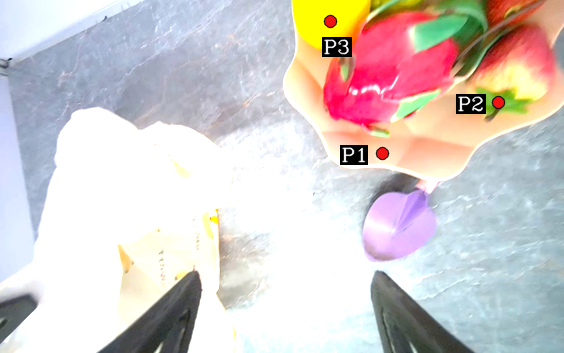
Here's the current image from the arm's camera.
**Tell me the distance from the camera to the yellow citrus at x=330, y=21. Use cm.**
around 18.4 cm

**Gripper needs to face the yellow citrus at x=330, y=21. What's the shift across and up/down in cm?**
right 4.5 cm, up 12.1 cm

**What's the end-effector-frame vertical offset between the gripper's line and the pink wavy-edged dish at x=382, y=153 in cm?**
up 0.2 cm

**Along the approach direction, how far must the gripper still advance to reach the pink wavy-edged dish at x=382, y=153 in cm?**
around 14.8 cm

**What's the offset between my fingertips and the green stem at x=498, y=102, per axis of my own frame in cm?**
right 18.4 cm, up 6.0 cm, forward 11.1 cm

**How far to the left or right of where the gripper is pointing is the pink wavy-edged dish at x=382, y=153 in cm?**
right 11.4 cm

